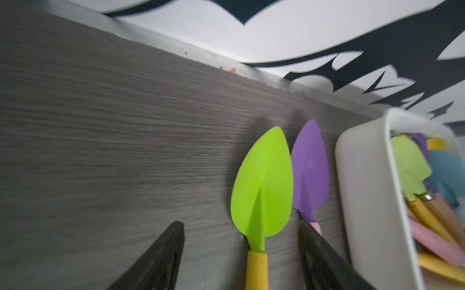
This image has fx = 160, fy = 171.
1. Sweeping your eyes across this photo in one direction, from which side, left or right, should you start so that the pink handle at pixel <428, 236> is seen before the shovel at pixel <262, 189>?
right
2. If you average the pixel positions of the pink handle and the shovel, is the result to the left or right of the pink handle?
left
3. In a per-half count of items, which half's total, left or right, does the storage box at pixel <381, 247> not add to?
left
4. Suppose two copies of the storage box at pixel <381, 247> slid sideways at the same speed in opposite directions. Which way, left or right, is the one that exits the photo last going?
left
